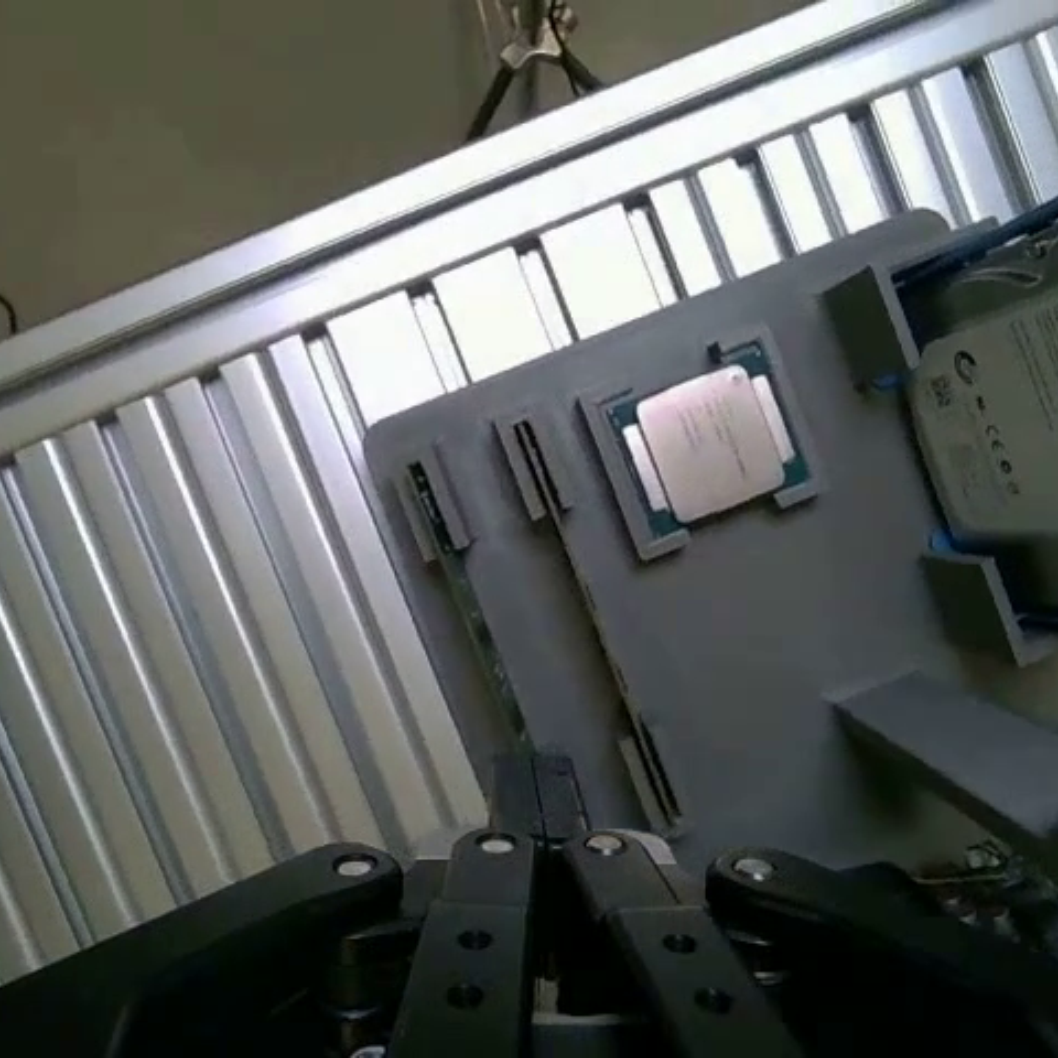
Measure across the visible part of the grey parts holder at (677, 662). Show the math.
True size ≈ 17.9 cm
Edges: (396, 562), (926, 536)
Size in pixels = √((926 − 396)² + (562 − 536)²) = 531 px
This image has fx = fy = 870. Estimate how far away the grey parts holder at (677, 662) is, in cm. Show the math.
Depth = focal length × true size / size in pixels = 870 × 17.9 / 531 = 29.3 cm
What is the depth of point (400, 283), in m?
0.30
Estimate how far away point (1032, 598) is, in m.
0.25
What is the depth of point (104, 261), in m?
1.18
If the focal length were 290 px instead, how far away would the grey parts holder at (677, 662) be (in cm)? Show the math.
Depth = focal length × true size / size in pixels = 290 × 17.9 / 531 = 9.8 cm
